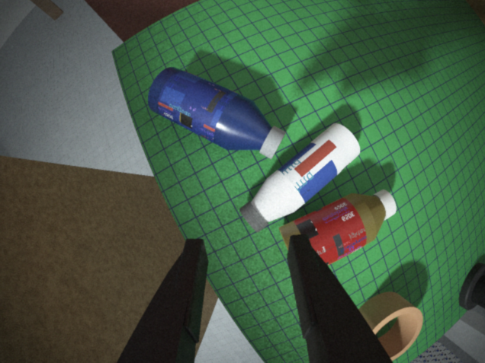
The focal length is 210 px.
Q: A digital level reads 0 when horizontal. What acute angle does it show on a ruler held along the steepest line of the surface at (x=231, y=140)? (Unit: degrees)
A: 56 degrees
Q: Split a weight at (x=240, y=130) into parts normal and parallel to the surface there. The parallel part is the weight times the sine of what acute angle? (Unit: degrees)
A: 35 degrees
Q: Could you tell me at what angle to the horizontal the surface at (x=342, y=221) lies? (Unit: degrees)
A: 29 degrees
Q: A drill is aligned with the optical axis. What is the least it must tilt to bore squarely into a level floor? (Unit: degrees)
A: 4 degrees
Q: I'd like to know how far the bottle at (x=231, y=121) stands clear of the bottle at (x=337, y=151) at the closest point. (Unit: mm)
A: 12 millimetres
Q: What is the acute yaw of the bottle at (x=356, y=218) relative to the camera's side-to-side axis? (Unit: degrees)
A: 23 degrees
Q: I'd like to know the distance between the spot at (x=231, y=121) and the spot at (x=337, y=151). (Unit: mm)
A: 100 millimetres
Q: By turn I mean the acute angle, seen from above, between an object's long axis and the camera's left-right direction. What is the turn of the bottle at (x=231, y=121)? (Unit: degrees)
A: 29 degrees
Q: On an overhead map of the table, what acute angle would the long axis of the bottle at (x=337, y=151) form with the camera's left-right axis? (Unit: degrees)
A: 39 degrees
